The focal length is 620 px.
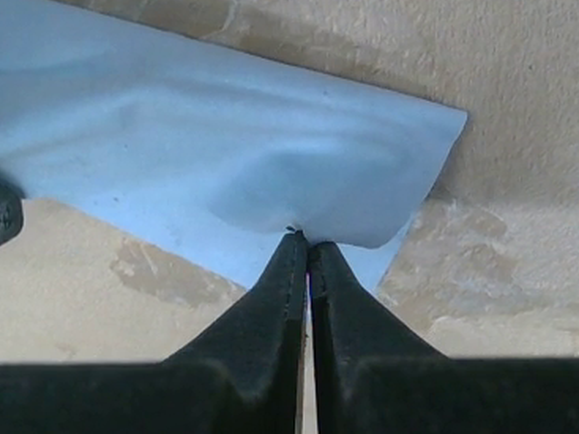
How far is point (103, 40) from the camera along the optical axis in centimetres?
15.2

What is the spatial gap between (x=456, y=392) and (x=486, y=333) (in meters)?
0.149

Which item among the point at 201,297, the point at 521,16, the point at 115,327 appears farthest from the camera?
the point at 115,327

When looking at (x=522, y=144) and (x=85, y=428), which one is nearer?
(x=85, y=428)

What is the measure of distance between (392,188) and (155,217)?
66mm

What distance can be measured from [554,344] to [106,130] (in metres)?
0.131

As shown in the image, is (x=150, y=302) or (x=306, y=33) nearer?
(x=306, y=33)

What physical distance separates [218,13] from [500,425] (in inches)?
5.09

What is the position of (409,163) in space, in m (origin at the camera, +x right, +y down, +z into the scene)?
(0.028, -0.012, 0.141)

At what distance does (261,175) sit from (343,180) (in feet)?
0.067

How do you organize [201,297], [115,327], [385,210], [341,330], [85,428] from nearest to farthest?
[85,428]
[341,330]
[385,210]
[201,297]
[115,327]

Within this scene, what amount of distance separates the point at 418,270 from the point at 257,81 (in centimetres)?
6.7

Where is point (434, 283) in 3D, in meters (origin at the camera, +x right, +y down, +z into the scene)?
(0.040, 0.018, 0.169)

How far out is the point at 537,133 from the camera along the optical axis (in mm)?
135

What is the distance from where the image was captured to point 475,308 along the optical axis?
6.66 inches

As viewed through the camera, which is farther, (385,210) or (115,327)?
(115,327)

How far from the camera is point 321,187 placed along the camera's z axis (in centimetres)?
14.5

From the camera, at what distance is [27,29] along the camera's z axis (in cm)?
15.5

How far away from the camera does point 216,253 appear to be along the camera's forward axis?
178 mm

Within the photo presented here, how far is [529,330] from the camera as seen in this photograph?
16.8 centimetres

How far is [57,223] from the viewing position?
20.6cm

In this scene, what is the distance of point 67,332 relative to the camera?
24.0 centimetres

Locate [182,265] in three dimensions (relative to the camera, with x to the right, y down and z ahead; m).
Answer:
(-0.033, 0.015, 0.198)
